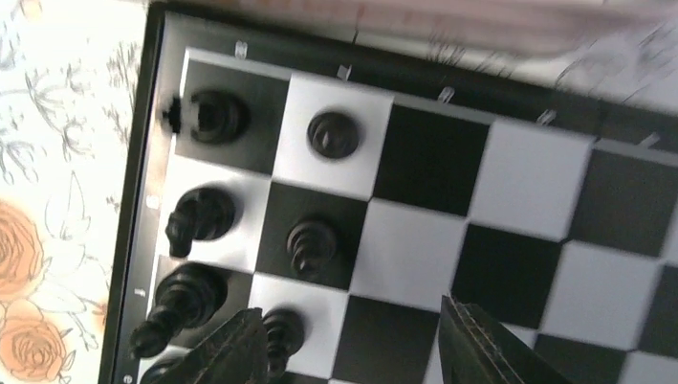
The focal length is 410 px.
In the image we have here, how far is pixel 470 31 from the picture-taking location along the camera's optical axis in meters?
0.114

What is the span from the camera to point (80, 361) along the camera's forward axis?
0.162 metres

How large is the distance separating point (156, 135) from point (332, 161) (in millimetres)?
56

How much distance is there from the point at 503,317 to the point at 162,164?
12.1 centimetres

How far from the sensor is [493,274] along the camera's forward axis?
0.132 m

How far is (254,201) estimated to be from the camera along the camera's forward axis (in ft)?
0.431

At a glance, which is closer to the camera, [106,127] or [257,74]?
[257,74]

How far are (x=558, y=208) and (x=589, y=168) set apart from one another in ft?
0.051

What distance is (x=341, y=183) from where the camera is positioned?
0.423 ft

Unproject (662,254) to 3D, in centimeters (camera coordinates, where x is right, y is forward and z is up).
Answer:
(10.4, 12.8, -2.0)

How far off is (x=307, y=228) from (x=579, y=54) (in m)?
0.108

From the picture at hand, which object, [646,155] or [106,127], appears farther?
[106,127]

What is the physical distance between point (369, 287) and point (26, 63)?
141 millimetres

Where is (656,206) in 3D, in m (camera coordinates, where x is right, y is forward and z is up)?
(0.101, 0.126, -0.005)

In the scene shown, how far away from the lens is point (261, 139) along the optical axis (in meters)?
0.128

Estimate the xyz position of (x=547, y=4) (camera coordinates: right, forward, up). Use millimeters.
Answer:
(43, 83, 39)

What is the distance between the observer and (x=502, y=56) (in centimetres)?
13.3

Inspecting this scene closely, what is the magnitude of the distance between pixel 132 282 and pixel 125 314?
0.012 metres

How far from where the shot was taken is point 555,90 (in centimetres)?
12.2

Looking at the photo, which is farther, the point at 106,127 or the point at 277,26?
the point at 106,127

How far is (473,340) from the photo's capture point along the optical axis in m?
0.074
